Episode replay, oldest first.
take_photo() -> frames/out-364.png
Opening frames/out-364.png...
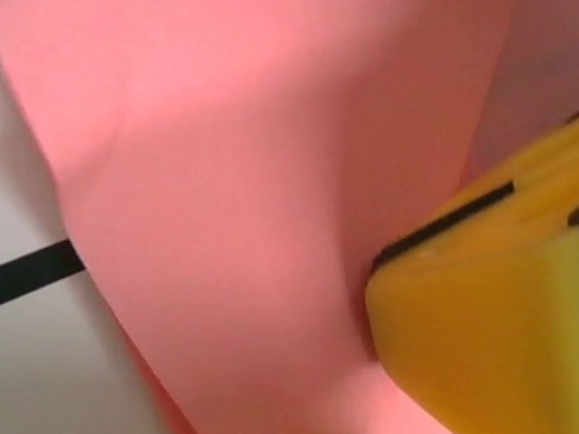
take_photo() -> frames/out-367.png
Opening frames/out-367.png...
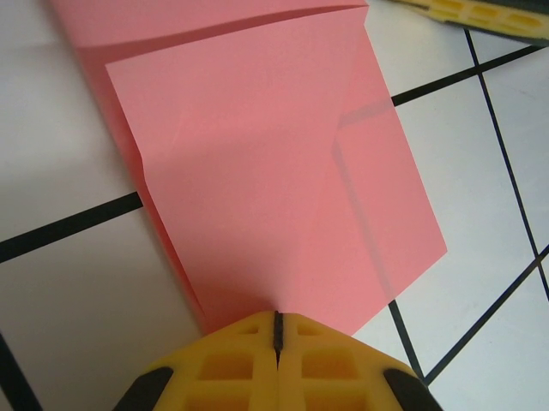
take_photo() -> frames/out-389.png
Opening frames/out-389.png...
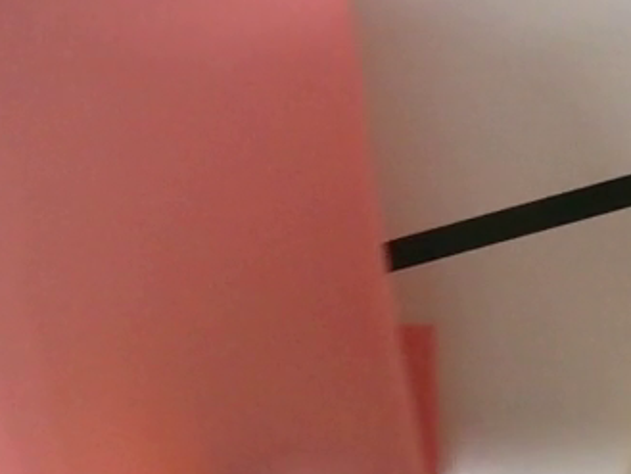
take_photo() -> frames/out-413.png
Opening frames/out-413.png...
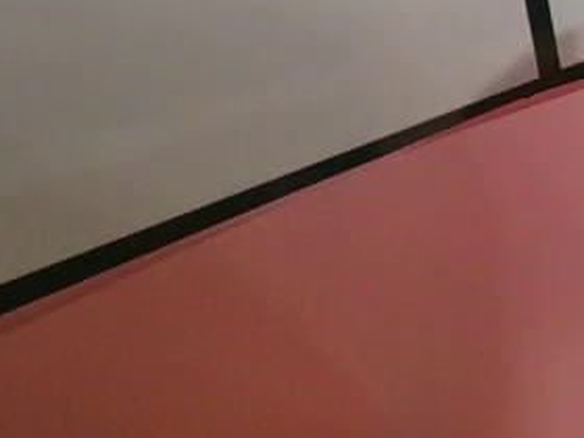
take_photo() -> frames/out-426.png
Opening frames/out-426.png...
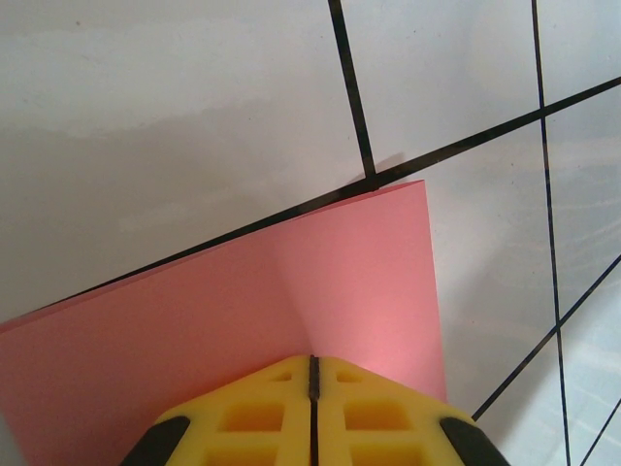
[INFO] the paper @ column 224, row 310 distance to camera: 8.0 cm
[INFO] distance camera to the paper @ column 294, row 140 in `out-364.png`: 9.6 cm
